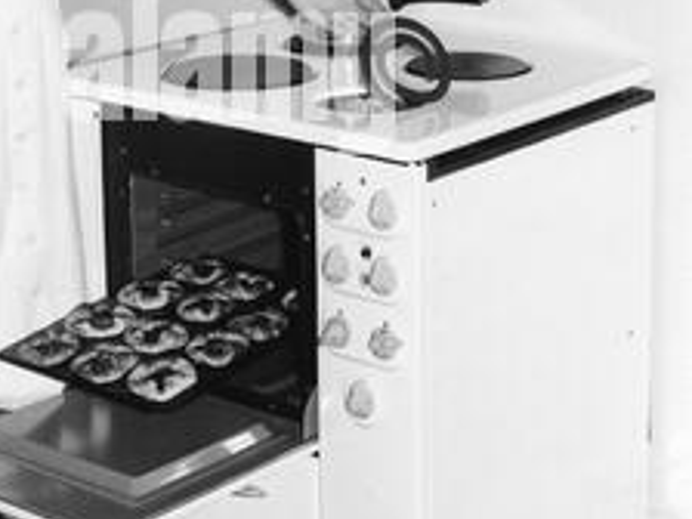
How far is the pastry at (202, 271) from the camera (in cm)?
217.4
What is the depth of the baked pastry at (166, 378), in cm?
193.3
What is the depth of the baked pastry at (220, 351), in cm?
198.3
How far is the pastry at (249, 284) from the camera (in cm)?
211.1
